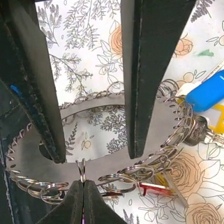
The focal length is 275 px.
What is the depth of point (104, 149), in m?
0.264
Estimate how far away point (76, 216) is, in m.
0.093
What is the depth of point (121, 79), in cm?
27.1
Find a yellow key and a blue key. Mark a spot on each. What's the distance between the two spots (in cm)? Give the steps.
Yellow key: pixel (220, 118), depth: about 22.0 cm
Blue key: pixel (211, 91), depth: about 21.5 cm
Difference across the image: about 2.2 cm
Depth difference = 22.0 - 21.5 = 0.5 cm
Straight-line distance = sqrt(difference across the image^2 + depth difference^2) = sqrt(2.2^2 + 0.5^2) = 2.3 cm
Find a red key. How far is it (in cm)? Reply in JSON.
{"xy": [152, 189], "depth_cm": 23.0}
